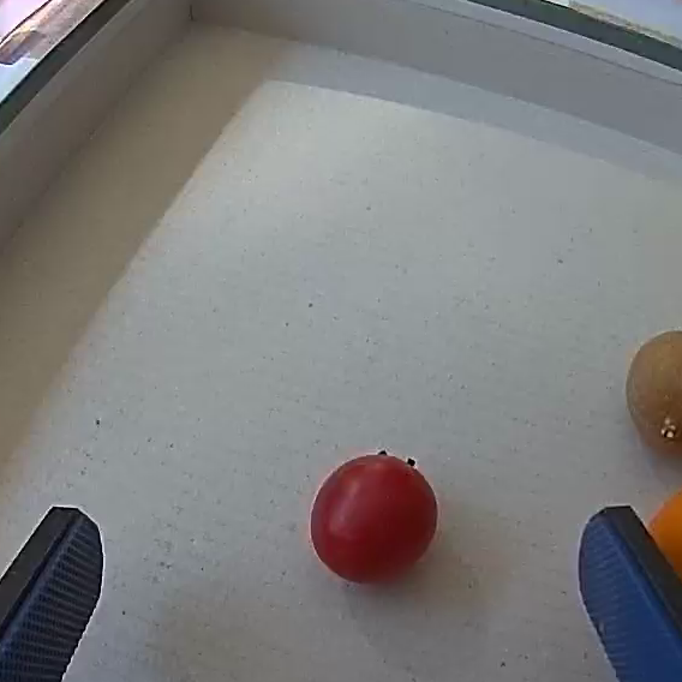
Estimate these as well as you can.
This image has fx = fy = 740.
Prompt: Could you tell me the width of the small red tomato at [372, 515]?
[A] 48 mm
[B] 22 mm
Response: B

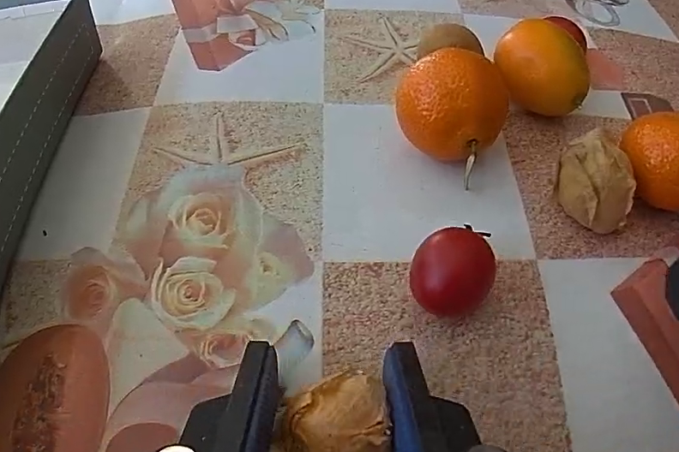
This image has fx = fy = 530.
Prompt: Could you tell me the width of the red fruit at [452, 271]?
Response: 22 mm

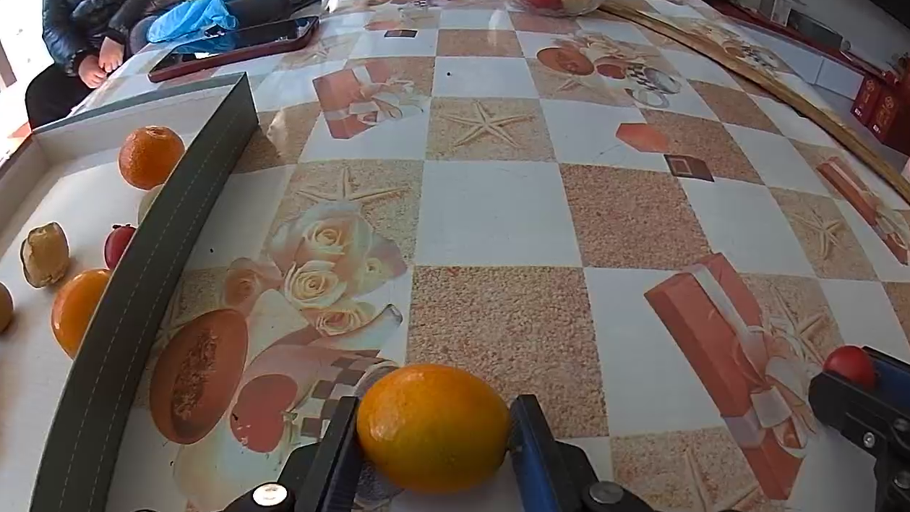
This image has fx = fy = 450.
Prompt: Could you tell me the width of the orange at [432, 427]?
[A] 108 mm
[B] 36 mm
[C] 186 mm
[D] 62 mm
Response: B

